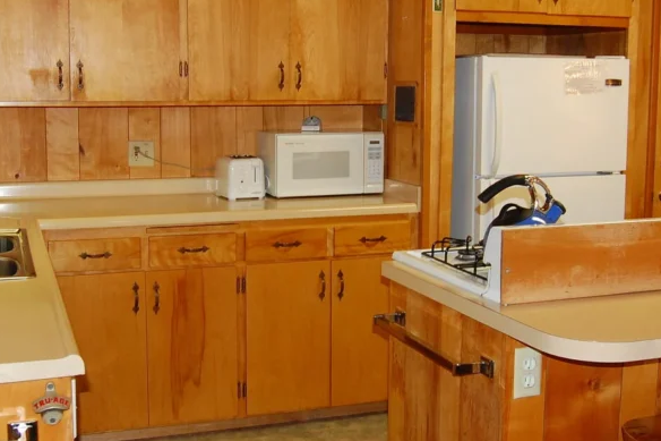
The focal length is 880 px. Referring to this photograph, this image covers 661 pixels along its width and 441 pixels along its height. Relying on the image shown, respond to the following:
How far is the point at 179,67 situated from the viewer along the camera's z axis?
11.9ft

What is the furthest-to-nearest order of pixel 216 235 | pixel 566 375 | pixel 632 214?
pixel 632 214, pixel 216 235, pixel 566 375

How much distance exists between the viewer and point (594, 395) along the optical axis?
214 centimetres

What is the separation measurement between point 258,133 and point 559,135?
4.38 feet

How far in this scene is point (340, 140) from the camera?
3851 millimetres

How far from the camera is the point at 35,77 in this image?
136 inches

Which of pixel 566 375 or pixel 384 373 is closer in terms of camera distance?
pixel 566 375

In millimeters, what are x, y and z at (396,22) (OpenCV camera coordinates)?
(293, -875, 3854)

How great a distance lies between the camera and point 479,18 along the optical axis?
3.71 m

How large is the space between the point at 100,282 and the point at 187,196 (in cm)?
69

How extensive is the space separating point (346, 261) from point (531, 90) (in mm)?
1039

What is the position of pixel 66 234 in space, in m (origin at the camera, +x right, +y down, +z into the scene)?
(-1.00, 0.05, 3.28)

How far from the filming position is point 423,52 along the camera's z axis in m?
3.63

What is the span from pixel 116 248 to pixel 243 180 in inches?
26.6

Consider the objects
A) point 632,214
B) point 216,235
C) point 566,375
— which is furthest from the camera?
point 632,214

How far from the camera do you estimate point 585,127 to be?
149 inches

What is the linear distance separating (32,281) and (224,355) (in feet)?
4.40

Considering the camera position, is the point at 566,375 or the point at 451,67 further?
the point at 451,67

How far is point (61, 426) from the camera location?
1.75 m

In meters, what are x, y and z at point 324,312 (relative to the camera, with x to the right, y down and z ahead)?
(-0.03, 0.38, 3.66)

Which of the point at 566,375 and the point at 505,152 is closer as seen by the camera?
the point at 566,375

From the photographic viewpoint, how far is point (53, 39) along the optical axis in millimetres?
3463

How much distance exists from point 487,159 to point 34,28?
1902 mm
